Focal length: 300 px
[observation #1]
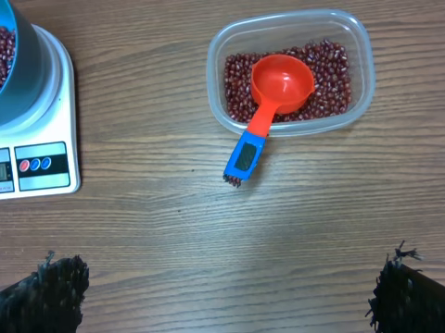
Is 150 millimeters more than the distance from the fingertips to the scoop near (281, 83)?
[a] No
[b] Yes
a
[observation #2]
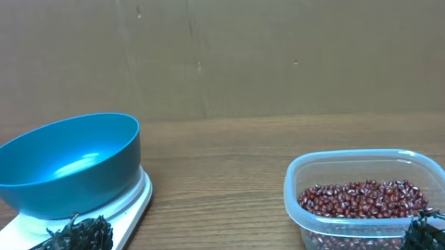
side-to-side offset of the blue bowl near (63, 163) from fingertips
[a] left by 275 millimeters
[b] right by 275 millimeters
a
